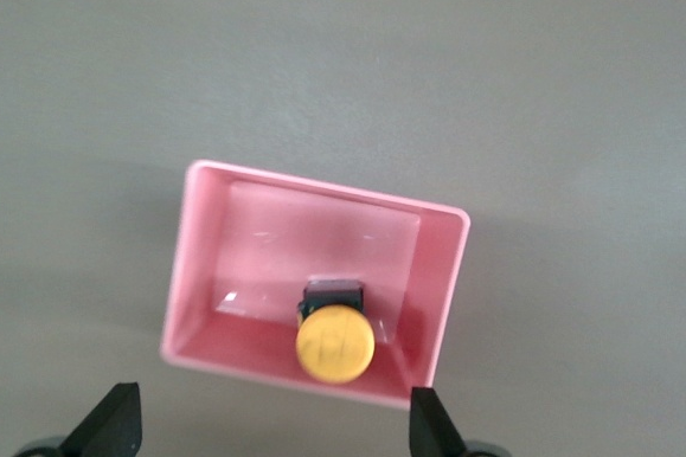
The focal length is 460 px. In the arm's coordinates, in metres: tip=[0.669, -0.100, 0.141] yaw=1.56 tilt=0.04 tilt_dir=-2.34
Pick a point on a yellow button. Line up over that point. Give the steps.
Yellow button: pixel (334, 339)
Where the gripper would land: (291, 335)
Error right in the image ≈ 0.022 m
Error up in the image ≈ 0.000 m
Image right, in the arm's axes = (cos(yaw), sin(yaw)) = (cos(1.56), sin(1.56)) = (0.011, 1.000)
Image up, in the arm's axes = (-sin(yaw), cos(yaw)) = (-1.000, 0.011)
Move = error right × image right + error up × image up = 0.022 × (0.011, 1.000) + 0.000 × (-1.000, 0.011) = (0.000, 0.022) m
New position = tip + move = (0.669, -0.100) + (0.000, 0.022) = (0.669, -0.078) m
Distance to move = √(0.000² + 0.022²) = 0.022 m
Lined up before the move (within 0.02 m)? 0.022 ≥ 0.02, so no
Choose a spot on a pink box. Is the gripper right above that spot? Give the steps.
Pink box: pixel (263, 232)
Where the gripper would land: (291, 335)
Error right in the image ≈ -0.022 m
Error up in the image ≈ 0.047 m
Image right, in the arm's axes = (cos(yaw), sin(yaw)) = (cos(1.56), sin(1.56)) = (0.011, 1.000)
Image up, in the arm's axes = (-sin(yaw), cos(yaw)) = (-1.000, 0.011)
Move = error right × image right + error up × image up = -0.022 × (0.011, 1.000) + 0.047 × (-1.000, 0.011) = (-0.047, -0.021) m
New position = tip + move = (0.669, -0.100) + (-0.047, -0.021) = (0.622, -0.121) m
Distance to move = √((-0.047)² + (-0.021)²) = 0.051 m
Lined up (within 0.02 m)? 0.051 ≥ 0.02, so no
